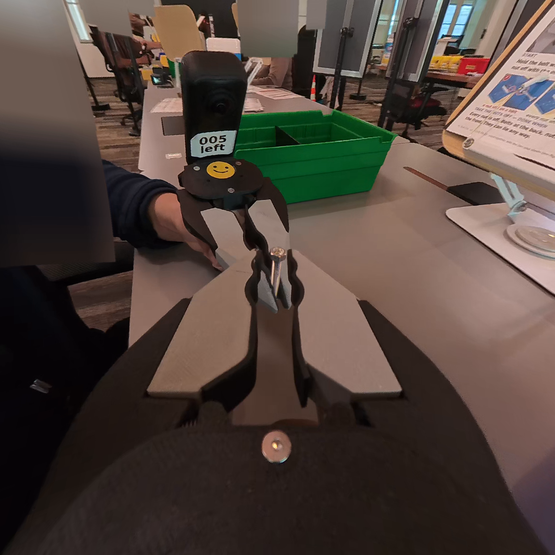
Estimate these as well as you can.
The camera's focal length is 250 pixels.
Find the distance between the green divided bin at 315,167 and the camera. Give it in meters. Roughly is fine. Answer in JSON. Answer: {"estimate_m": 0.41}
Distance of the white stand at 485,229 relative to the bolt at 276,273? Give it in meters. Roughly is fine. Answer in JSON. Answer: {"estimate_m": 0.41}
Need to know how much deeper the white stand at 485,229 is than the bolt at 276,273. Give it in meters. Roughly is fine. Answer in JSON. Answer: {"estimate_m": 0.23}
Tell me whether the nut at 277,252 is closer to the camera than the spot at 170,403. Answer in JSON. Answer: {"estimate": false}
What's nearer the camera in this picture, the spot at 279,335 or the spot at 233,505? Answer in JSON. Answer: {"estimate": "spot at 233,505"}
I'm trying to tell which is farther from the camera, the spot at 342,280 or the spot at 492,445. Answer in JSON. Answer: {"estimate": "spot at 342,280"}
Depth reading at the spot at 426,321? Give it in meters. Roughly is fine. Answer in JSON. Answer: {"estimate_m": 0.27}
